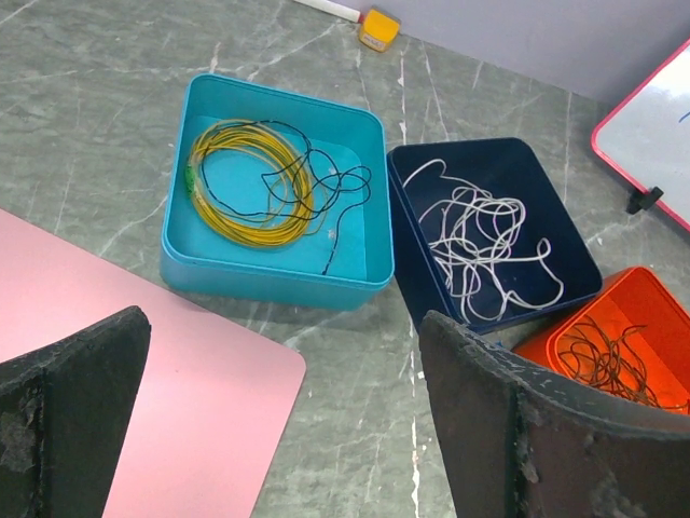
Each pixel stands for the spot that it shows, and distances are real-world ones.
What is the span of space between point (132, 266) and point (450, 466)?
314mm

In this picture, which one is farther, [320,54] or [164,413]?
[320,54]

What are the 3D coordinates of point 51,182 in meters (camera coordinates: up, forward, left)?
(0.063, 0.363, 0.243)

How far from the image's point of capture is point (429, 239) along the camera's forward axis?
1.587 feet

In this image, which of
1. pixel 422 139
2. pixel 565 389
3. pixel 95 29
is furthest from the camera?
pixel 422 139

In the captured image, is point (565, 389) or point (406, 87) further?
point (406, 87)

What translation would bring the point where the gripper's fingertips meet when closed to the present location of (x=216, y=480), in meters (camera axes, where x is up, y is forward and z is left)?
(-0.137, 0.170, 0.071)

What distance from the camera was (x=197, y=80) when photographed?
0.391 m

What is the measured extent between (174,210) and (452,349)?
1.076ft

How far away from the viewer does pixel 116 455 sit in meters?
0.119

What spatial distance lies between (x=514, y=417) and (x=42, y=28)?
528mm

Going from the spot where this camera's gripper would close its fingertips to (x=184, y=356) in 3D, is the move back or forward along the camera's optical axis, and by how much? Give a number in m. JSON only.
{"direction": "forward", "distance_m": 0.196}

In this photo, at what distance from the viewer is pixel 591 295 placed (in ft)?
1.474

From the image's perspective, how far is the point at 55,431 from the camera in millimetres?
87

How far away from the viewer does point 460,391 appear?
0.371ft

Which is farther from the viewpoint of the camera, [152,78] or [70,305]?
[152,78]

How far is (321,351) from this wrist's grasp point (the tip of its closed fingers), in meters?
0.251

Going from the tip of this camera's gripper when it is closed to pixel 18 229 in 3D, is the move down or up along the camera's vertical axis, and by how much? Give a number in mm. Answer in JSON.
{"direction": "up", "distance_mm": 41}

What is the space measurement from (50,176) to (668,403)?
63.5 cm

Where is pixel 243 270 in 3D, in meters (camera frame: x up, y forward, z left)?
(-0.008, 0.338, 0.076)

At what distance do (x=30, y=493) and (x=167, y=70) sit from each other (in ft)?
1.507

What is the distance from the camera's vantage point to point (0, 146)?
0.359 metres

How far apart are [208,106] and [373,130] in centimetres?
15.9

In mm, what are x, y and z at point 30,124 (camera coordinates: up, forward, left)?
(116, 376, 272)

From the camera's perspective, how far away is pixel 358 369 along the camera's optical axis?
396 millimetres

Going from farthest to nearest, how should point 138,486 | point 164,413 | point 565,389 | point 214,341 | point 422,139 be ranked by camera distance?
point 422,139, point 214,341, point 164,413, point 138,486, point 565,389

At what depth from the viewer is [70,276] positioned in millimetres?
335
